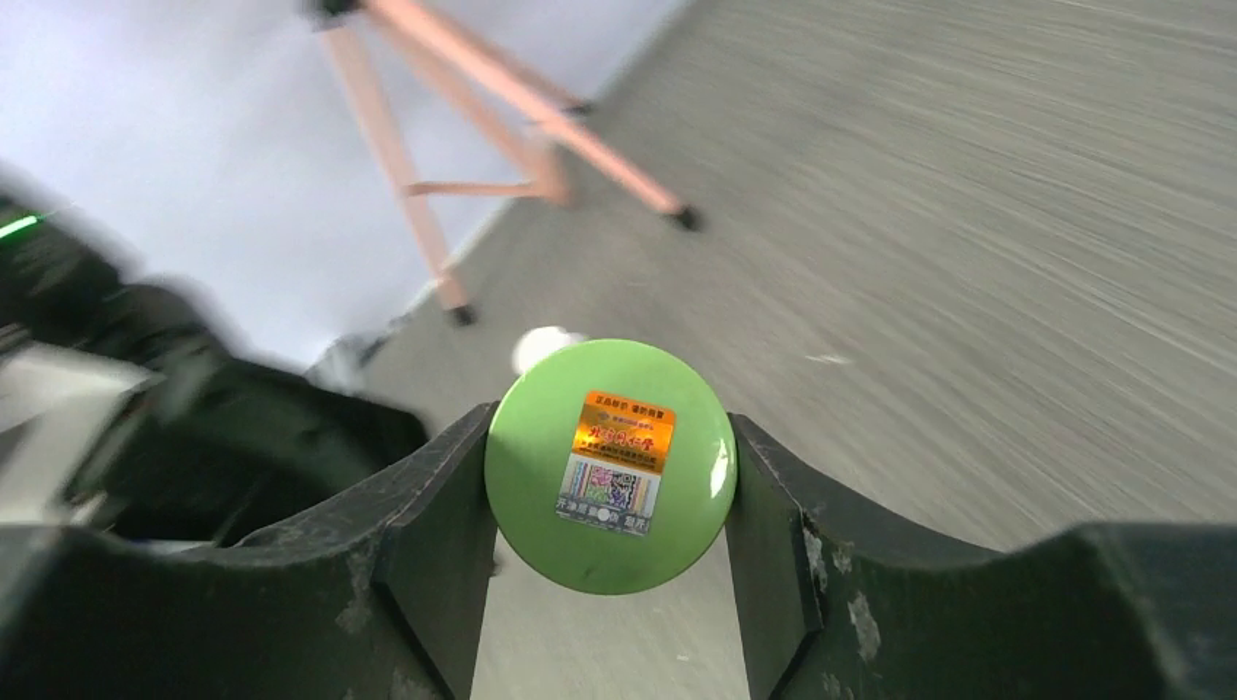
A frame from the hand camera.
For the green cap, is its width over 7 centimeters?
no
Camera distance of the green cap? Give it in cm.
12.2 centimeters or so.
